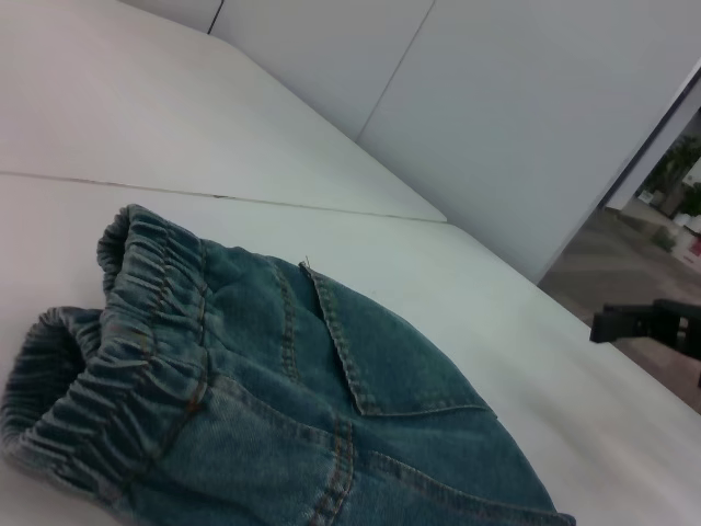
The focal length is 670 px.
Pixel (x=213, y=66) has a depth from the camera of 104.7 cm.
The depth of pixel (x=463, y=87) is 101.9 cm.
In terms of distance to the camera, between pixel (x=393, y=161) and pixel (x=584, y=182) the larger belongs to pixel (x=393, y=161).
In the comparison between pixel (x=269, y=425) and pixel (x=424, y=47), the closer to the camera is pixel (x=269, y=425).
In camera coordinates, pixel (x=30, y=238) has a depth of 40.8 cm.
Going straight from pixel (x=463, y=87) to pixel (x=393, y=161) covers 16.0 cm.
